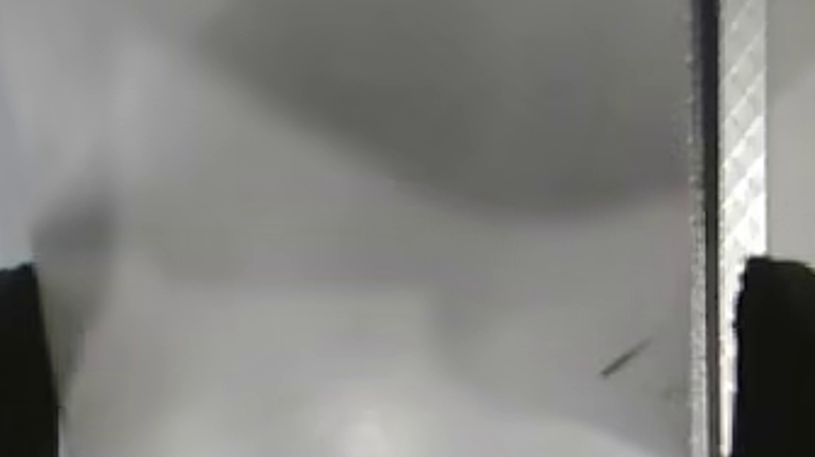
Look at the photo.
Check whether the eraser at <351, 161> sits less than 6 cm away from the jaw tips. Yes
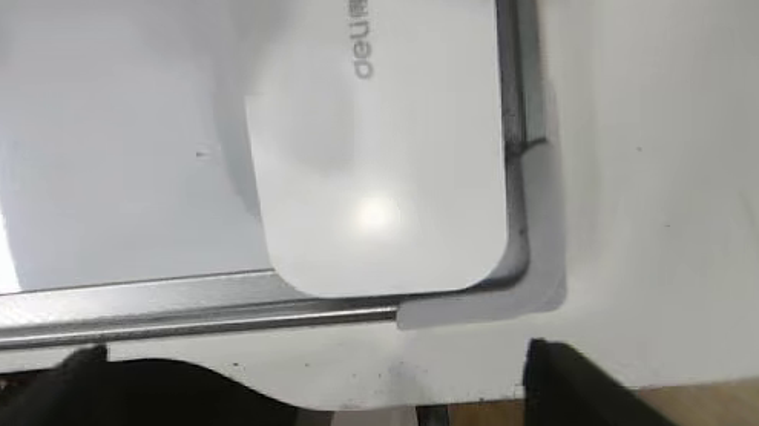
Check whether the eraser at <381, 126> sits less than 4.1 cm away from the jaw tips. No
